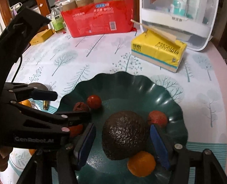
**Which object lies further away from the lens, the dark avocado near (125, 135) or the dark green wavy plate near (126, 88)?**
dark green wavy plate

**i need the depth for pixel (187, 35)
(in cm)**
26.6

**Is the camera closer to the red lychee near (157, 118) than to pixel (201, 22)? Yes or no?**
Yes.

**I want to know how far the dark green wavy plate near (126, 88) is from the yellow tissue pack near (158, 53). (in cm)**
11.7

